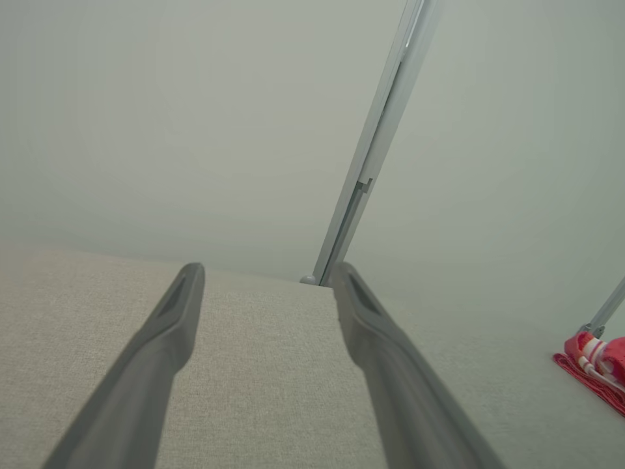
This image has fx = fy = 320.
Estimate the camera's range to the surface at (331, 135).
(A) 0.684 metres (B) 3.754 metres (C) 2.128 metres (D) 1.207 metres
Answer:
(A) 0.684 metres
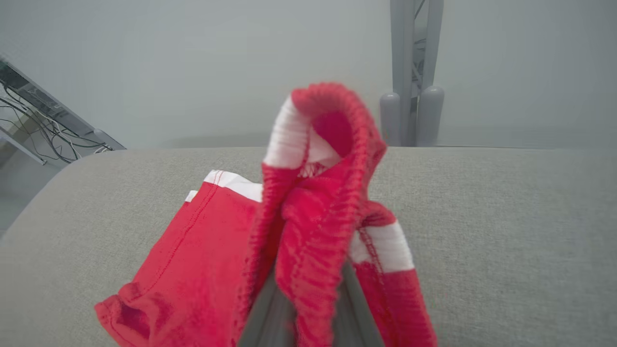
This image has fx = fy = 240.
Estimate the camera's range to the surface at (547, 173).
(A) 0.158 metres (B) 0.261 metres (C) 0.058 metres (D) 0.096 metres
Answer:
(A) 0.158 metres
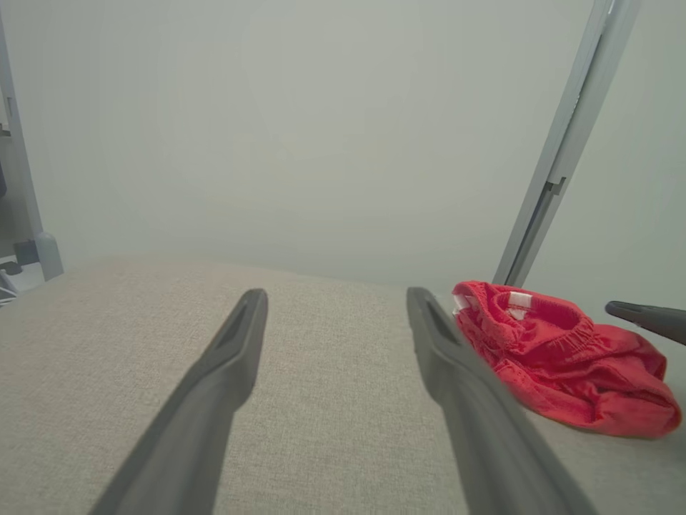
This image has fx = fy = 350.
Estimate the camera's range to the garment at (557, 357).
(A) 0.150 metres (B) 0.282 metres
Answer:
(B) 0.282 metres
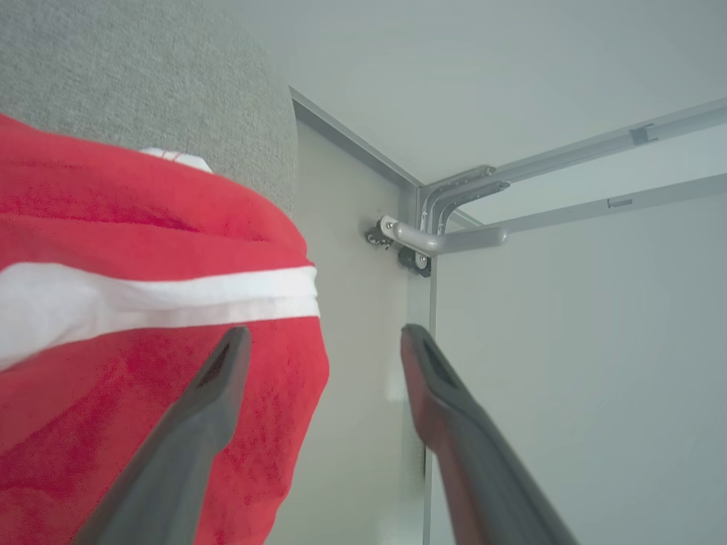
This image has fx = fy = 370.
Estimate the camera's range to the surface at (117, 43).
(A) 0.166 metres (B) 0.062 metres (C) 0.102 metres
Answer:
(A) 0.166 metres
